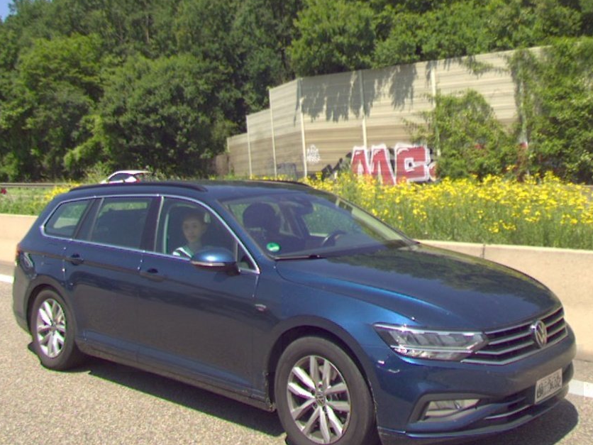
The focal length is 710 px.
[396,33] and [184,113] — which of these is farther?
[184,113]

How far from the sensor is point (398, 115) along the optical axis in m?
30.8

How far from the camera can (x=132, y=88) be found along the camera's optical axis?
4789cm

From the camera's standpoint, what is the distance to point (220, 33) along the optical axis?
64.1m

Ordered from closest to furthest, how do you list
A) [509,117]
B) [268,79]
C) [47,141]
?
[509,117], [47,141], [268,79]

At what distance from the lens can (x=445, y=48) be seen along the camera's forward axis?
99.5 ft

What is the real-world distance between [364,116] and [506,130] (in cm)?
724

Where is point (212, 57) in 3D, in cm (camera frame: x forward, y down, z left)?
(6311, -1452, 756)

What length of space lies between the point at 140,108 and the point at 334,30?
17188 millimetres

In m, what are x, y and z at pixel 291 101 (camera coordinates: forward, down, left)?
(36.02, -6.02, 0.22)

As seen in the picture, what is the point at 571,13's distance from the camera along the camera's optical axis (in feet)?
85.6

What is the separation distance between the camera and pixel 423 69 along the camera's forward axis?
97.5 ft

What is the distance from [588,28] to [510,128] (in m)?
4.87

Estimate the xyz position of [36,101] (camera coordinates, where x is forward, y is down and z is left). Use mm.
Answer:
(57048, -9478, 20890)

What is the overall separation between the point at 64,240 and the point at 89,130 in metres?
52.6

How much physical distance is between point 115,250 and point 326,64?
91.6ft

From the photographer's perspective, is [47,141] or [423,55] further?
[47,141]

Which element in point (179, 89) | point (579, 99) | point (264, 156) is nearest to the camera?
point (579, 99)

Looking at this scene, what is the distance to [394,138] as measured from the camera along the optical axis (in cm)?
3115

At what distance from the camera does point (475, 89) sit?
2798 cm

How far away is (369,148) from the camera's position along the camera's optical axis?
3214 cm

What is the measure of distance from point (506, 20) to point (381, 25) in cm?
629

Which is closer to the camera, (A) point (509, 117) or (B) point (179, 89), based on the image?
(A) point (509, 117)
